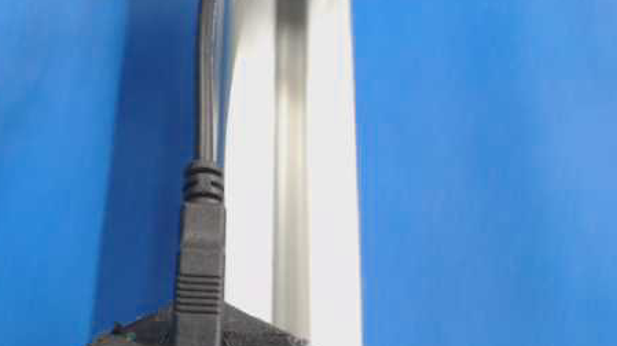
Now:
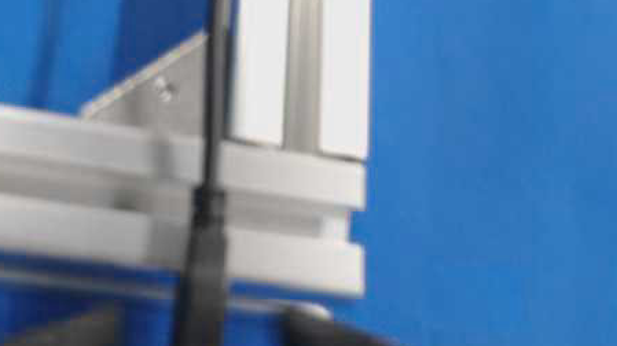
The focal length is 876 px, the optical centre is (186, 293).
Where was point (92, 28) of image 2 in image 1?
[64, 311]
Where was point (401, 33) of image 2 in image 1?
[412, 290]
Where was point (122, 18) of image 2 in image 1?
[98, 297]
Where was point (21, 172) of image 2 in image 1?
out of view
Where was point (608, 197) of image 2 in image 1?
out of view
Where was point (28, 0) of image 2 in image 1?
out of view
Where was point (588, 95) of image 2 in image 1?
out of view
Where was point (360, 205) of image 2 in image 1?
out of view
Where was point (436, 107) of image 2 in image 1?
out of view
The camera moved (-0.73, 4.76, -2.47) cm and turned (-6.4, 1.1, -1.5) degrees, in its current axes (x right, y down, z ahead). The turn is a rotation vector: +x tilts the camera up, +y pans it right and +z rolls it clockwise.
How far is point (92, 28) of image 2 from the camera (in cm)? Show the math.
Match in image 1: (64, 311)
Lens distortion: small
With the camera's turn undone = (64, 311) rotated by (6.4, -1.1, 1.5) degrees = (47, 209)
Shift in y = 209 − 28 = 181 px
Pixels from centre = 209 − 293 = -84 px
Depth = (focal length × move down − pixels from centre × move ahead) ÷ shift = (876 × 4.76 − (-84) × (-2.47)) ÷ 181 = (4169.76 − 207.48) ÷ 181 = 3962.28 ÷ 181 = 21.9 cm
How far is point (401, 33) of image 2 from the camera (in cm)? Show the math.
Match in image 1: (412, 290)
Lens distortion: small
With the camera's turn undone = (412, 290) rotated by (6.4, -1.1, 1.5) degrees = (397, 198)
Shift in y = 198 − 33 = 165 px
Pixels from centre = 198 − 293 = -95 px
Depth = (focal length × move down − pixels from centre × move ahead) ÷ shift = (876 × 4.76 − (-95) × (-2.47)) ÷ 165 = (4169.76 − 234.65) ÷ 165 = 3935.11 ÷ 165 = 23.8 cm
